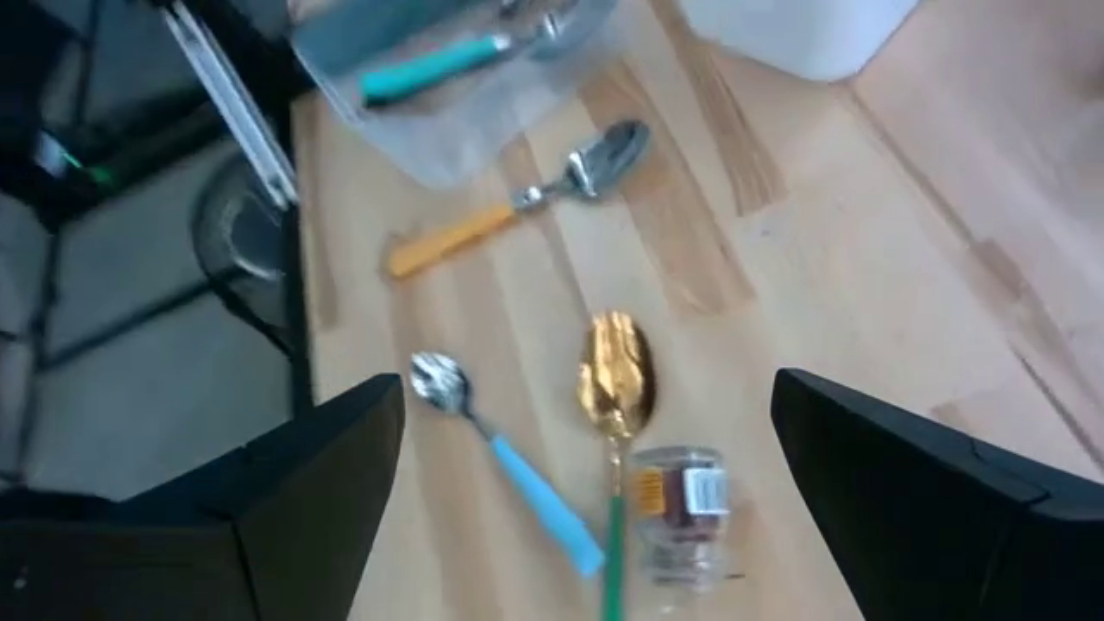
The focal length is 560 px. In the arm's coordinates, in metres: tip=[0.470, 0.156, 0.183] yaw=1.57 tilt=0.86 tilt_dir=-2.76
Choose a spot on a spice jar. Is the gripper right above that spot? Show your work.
Spice jar: at (680, 476)
Spot straight below the gripper: (715, 486)
Error right in the picture ≈ -0.013 m
Error up in the picture ≈ 0.003 m
Picture right, in the arm's axes = (cos(yaw), sin(yaw)) = (cos(1.57), sin(1.57)) = (0.001, 1.000)
Picture up, in the arm's axes = (-sin(yaw), cos(yaw)) = (-1.000, 0.001)
Move = error right × picture right + error up × picture up = -0.013 × (0.001, 1.000) + 0.003 × (-1.000, 0.001) = (-0.003, -0.013) m
Target = tip + move = (0.470, 0.156) + (-0.003, -0.013) = (0.467, 0.143) m
Distance to move = √((-0.003)² + (-0.013)²) = 0.013 m
Lined up (within 0.02 m)? 0.013 < 0.02, so yes
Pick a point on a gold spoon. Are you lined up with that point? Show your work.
Gold spoon: at (614, 368)
Spot straight below the gripper: (715, 486)
Error right in the picture ≈ -0.043 m
Error up in the picture ≈ 0.058 m
Picture right, in the arm's axes = (cos(yaw), sin(yaw)) = (cos(1.57), sin(1.57)) = (0.001, 1.000)
Picture up, in the arm's axes = (-sin(yaw), cos(yaw)) = (-1.000, 0.001)
Move = error right × picture right + error up × picture up = -0.043 × (0.001, 1.000) + 0.058 × (-1.000, 0.001) = (-0.058, -0.043) m
Target = tip + move = (0.470, 0.156) + (-0.058, -0.043) = (0.412, 0.113) m
Distance to move = √((-0.058)² + (-0.043)²) = 0.072 m
Lined up (within 0.02 m)? 0.072 ≥ 0.02, so no
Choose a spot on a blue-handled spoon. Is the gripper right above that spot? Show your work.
Blue-handled spoon: at (442, 387)
Spot straight below the gripper: (715, 486)
Error right in the picture ≈ -0.147 m
Error up in the picture ≈ 0.061 m
Picture right, in the arm's axes = (cos(yaw), sin(yaw)) = (cos(1.57), sin(1.57)) = (0.001, 1.000)
Picture up, in the arm's axes = (-sin(yaw), cos(yaw)) = (-1.000, 0.001)
Move = error right × picture right + error up × picture up = -0.147 × (0.001, 1.000) + 0.061 × (-1.000, 0.001) = (-0.061, -0.147) m
Target = tip + move = (0.470, 0.156) + (-0.061, -0.147) = (0.409, 0.009) m
Distance to move = √((-0.061)² + (-0.147)²) = 0.159 m
Lined up (within 0.02 m)? 0.159 ≥ 0.02, so no
